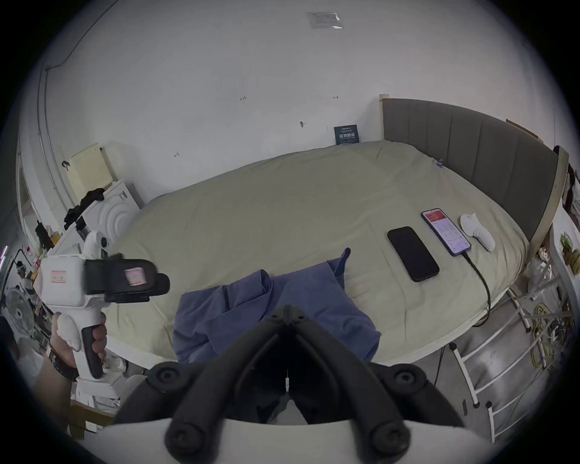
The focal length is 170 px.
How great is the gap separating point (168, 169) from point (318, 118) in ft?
4.047

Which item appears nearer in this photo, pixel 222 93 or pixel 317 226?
pixel 317 226

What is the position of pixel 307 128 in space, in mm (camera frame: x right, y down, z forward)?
(121, -719, 1043)

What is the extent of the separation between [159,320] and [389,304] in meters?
0.521

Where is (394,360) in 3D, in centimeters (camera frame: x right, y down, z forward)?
(16.5, 20.2, 18.8)

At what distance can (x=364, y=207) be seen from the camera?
1.544 ft

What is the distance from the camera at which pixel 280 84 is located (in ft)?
2.759

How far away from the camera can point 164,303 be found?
1.146 feet

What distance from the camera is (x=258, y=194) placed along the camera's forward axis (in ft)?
2.233

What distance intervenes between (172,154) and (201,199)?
68.8 cm

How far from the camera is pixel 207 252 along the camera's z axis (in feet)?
1.544

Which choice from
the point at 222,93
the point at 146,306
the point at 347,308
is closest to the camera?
the point at 347,308

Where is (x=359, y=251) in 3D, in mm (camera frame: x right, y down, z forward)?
(157, 44, 366)

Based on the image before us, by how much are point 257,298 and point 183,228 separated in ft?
1.720

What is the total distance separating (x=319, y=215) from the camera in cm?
48.7

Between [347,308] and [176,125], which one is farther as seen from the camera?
[176,125]

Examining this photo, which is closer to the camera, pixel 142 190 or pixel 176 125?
pixel 176 125

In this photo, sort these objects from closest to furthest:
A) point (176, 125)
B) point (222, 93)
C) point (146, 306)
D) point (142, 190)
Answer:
point (146, 306), point (222, 93), point (176, 125), point (142, 190)

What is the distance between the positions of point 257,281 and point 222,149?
113.2 centimetres

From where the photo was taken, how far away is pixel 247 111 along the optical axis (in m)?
0.941

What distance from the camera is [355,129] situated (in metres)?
1.044

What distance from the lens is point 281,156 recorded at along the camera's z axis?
3.513 feet

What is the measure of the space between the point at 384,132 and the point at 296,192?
2.958 feet
